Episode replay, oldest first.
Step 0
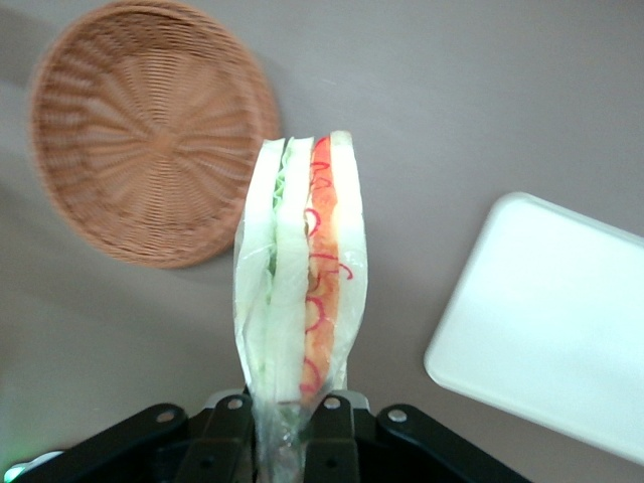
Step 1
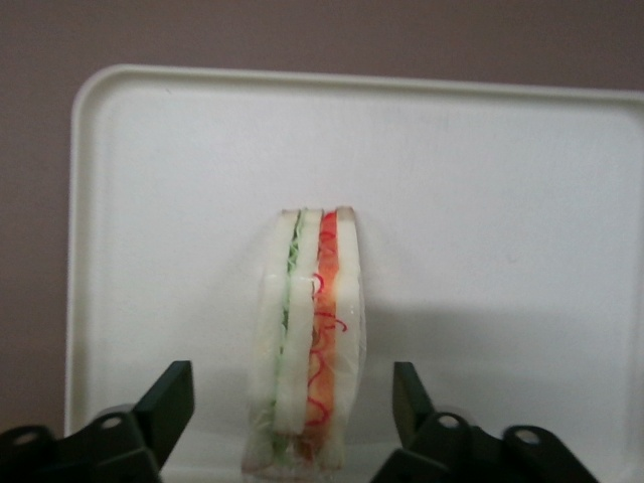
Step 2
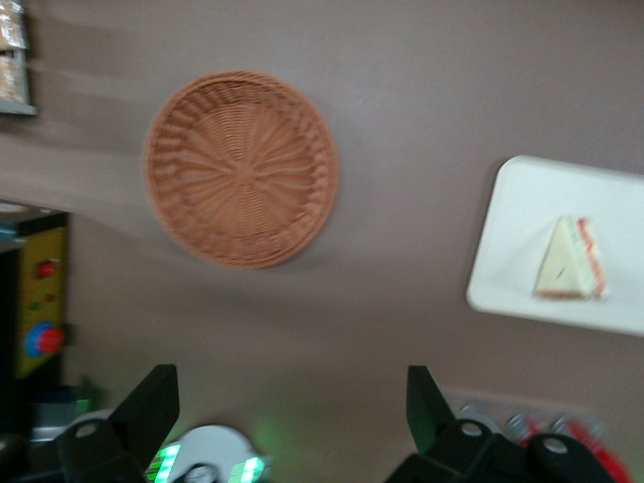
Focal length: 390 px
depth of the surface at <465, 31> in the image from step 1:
247 mm
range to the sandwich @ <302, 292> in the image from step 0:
137 mm
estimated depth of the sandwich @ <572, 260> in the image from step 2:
639 mm
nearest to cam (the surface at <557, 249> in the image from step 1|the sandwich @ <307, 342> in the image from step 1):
the sandwich @ <307, 342> in the image from step 1
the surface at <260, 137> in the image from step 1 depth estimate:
247 mm
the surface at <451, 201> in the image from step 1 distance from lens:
249 mm
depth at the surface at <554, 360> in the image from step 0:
502 mm
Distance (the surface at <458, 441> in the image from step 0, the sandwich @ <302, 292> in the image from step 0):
66 mm
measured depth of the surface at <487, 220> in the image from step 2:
654 mm
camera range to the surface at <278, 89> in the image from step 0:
466 mm
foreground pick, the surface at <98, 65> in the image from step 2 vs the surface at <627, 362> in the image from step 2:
the surface at <98, 65> in the image from step 2
